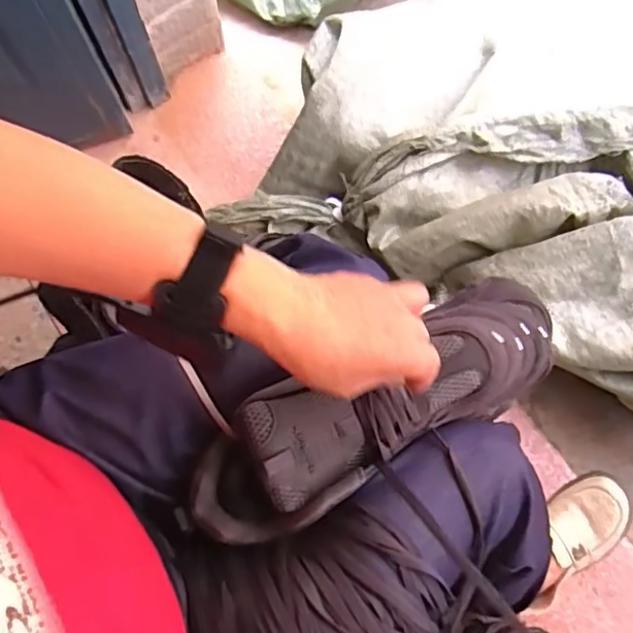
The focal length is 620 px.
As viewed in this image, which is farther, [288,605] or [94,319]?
[94,319]

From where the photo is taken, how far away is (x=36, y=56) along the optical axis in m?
0.79

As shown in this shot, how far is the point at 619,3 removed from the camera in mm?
1284

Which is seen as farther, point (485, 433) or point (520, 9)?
point (520, 9)

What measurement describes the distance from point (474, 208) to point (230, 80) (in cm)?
49.9

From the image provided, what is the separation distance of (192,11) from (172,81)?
0.12 metres

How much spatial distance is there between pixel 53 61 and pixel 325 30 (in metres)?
0.37

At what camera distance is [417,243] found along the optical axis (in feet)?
2.73

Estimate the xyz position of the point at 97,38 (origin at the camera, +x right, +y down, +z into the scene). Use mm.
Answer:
(-313, -397, 881)

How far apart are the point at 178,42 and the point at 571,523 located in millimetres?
934

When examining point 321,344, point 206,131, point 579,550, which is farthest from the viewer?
point 206,131

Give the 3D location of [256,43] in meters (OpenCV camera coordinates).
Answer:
(-0.112, -0.504, 1.144)

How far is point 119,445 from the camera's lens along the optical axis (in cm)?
44.3

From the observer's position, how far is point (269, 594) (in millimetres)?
398

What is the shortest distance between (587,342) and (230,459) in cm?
51.1

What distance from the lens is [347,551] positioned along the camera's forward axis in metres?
0.40

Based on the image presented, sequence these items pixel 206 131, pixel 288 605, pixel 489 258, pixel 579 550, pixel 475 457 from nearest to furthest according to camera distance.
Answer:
pixel 288 605 → pixel 475 457 → pixel 579 550 → pixel 489 258 → pixel 206 131

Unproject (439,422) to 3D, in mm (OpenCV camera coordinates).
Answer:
(92, 79, 463)

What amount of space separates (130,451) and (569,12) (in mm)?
1265

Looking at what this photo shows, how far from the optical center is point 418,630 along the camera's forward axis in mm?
411

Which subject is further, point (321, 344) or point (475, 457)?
point (475, 457)

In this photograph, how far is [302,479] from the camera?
1.348 feet

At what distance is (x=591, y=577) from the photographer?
85.3 centimetres
